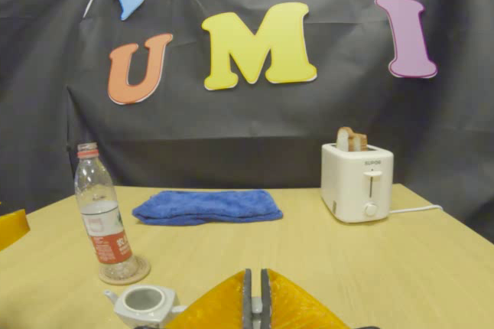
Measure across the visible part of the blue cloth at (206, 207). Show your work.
True span ≈ 33.5 cm
Endpoints: (135, 208), (276, 207)
Apparent span = √((276 - 135)² + (208 - 207)²) = 141 px
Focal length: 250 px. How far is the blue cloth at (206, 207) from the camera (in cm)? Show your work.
Depth = focal length · true span / apparent span = 250 · 33.5 / 141 = 59.4 cm
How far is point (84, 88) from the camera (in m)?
0.791
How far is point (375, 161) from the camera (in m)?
0.449
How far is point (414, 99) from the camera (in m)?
0.565
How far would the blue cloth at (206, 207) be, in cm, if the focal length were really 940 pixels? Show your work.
Depth = focal length · true span / apparent span = 940 · 33.5 / 141 = 223.3 cm
